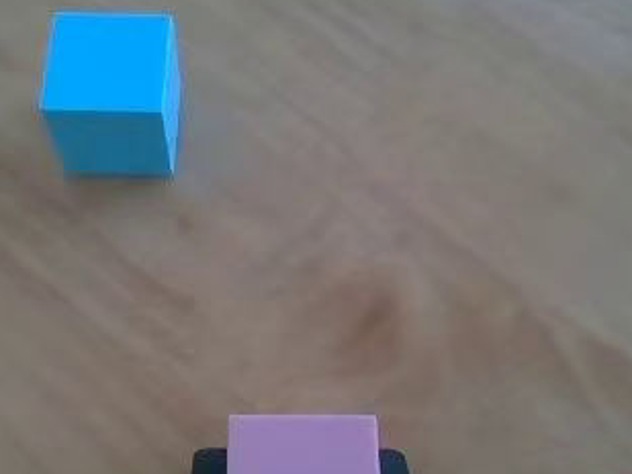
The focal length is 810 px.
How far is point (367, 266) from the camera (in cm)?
20.7
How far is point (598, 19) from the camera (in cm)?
24.0
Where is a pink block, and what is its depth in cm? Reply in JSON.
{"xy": [303, 470], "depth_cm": 15.4}
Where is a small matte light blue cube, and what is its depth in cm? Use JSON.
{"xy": [111, 84], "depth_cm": 19.4}
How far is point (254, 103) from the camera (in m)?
0.228
